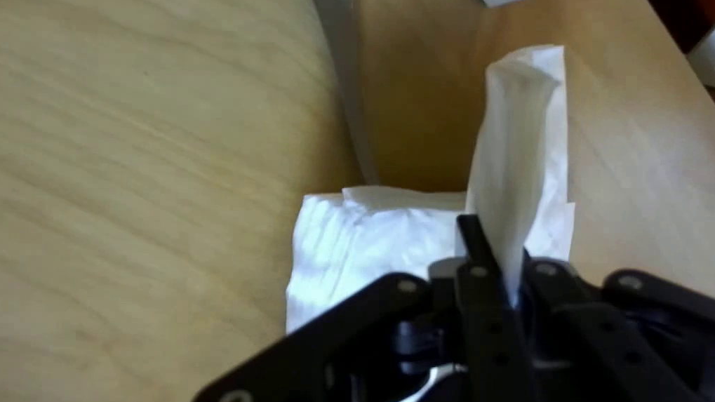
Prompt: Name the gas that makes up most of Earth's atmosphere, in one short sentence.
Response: Nitrogen makes up most of Earth's atmosphere.

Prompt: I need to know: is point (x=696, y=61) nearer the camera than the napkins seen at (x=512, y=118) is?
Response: No

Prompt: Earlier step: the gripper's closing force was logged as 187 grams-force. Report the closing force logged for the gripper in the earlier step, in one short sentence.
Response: The logged closing force was 187 grams-force.

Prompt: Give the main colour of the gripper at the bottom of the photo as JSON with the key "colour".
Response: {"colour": "black"}

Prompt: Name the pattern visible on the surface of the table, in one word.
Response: Woodgrain

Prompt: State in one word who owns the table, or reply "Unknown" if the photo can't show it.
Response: Unknown

